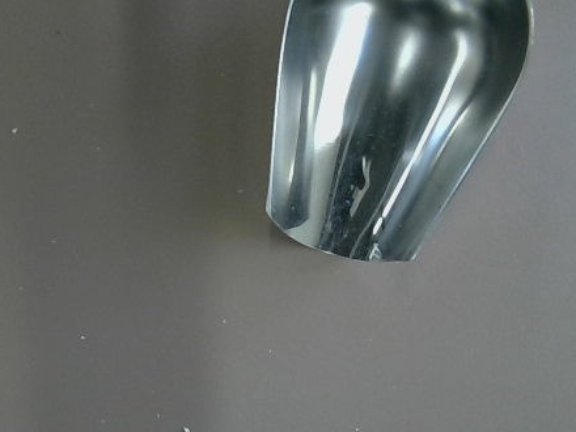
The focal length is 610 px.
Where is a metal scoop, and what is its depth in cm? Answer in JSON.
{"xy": [407, 36], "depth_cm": 26.0}
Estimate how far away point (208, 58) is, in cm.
28.4
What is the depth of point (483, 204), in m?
0.292
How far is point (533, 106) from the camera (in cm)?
28.7
